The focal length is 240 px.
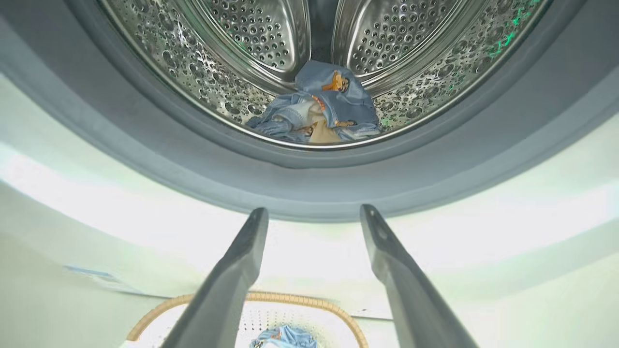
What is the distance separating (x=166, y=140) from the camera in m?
0.163

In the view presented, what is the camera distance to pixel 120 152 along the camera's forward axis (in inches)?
5.68

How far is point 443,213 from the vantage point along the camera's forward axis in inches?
7.33

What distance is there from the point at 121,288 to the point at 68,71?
30.6 cm

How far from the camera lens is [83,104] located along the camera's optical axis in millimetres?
129

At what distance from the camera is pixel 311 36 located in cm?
40.4

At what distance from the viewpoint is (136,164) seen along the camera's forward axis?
0.151 metres

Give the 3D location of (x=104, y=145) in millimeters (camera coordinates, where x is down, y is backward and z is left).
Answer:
(-24, -140, 126)

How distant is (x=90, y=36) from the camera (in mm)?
142

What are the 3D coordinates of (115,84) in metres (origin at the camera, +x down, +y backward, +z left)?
(-0.066, -0.149, 0.128)

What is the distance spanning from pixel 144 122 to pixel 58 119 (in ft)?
0.144

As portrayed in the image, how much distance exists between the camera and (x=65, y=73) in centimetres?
12.4

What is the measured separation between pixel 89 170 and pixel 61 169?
0.066 feet

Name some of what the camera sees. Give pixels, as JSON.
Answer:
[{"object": "grey gasket", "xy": [309, 183]}]
